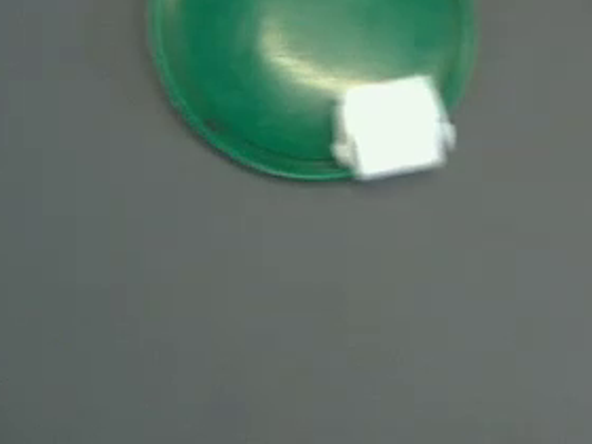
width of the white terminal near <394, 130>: 3.1 cm
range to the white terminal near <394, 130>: 34.7 cm
